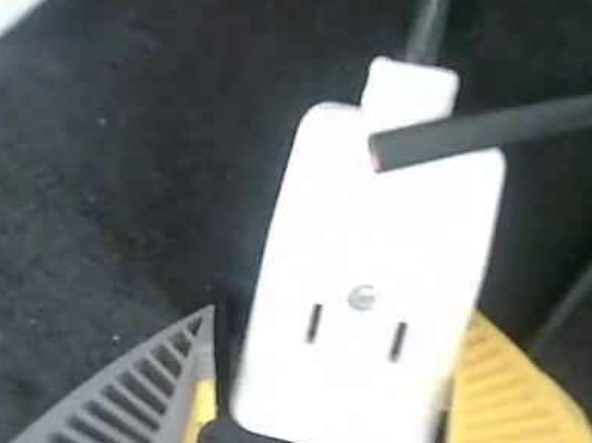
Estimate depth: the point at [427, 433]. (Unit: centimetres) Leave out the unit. 10.9
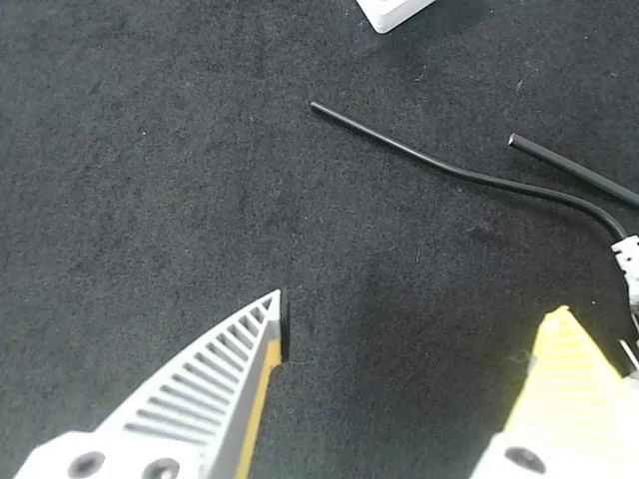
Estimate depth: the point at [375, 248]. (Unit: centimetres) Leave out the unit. 17.5
